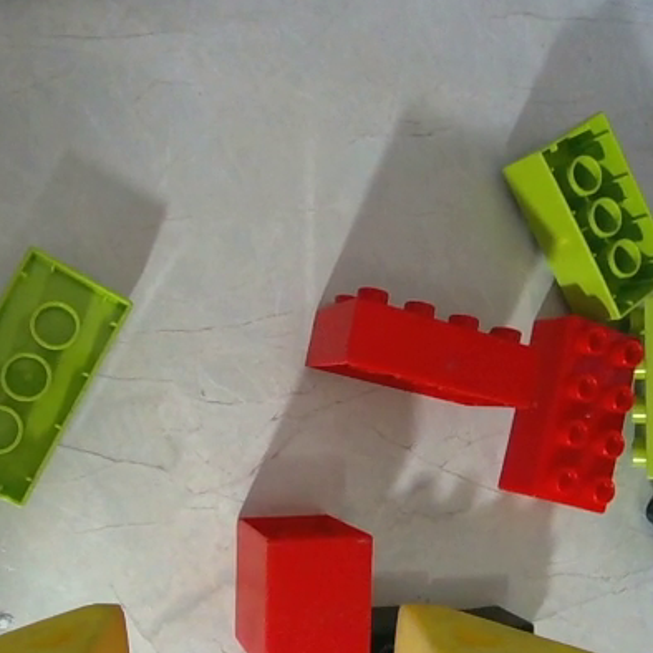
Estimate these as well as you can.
Q1. For a loop over y counting down from height-1 in top-left-origin pixel coordinates, which is reached first, the red square brick seen at (304, 597) or the red studded brick seen at (570, 411)?
A1. The red square brick

Q2. If the photo were rotated 360 degrees, which side would the red studded brick seen at (570, 411) end up on, left or right?
A2. Right

Q3. With y measured downward from the top of the image, whose center has the higher y number, the upturned lime brick seen at (20, 372) or the red square brick seen at (304, 597)?
A3. The red square brick

Q4. To measure how far the upturned lime brick seen at (20, 372) is from the gripper, holding the tape's zero end at the gripper, which way would the tape run as seen from the camera, right or left?
A4. Left

Q5. If you extend the line from the long red brick seen at (418, 348) through the red studded brick seen at (570, 411) beyond the red studded brick seen at (570, 411), does it keep heading right or left horizontally?
A5. Right

Q6. An arm moving in from the image's left side grabs the first object it reaches horizontally. Which is it, the red square brick seen at (304, 597) or the upturned lime brick seen at (20, 372)?
A6. The upturned lime brick

